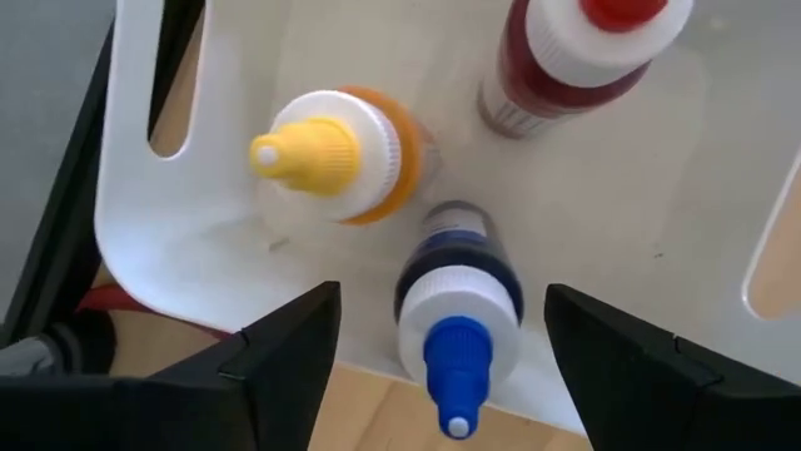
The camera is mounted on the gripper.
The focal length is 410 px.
the blue-capped bottle at pixel <457, 290> or the red-cap bottle at pixel <580, 44> closer to fingers
Return JSON. -> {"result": "blue-capped bottle"}
